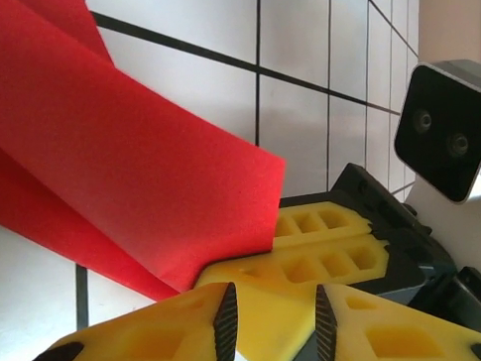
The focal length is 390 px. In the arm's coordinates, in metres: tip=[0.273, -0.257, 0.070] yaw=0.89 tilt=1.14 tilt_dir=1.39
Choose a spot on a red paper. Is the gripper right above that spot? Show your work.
Red paper: at (179, 190)
Spot straight below the gripper: (113, 268)
Offset right in the picture ≈ -0.003 m
Offset up in the picture ≈ 0.026 m
Picture right, in the arm's axes = (cos(yaw), sin(yaw)) = (cos(0.89), sin(0.89)) = (0.629, 0.777)
Picture up, in the arm's axes = (-sin(yaw), cos(yaw)) = (-0.777, 0.629)
Move = offset right × picture right + offset up × picture up = -0.003 × (0.629, 0.777) + 0.026 × (-0.777, 0.629) = (-0.022, 0.014) m
New position = tip + move = (0.273, -0.257) + (-0.022, 0.014) = (0.251, -0.243) m
Length of the move = √((-0.022)² + 0.014²) = 0.026 m
Lined up (within 0.02 m)? 0.026 ≥ 0.02, so no
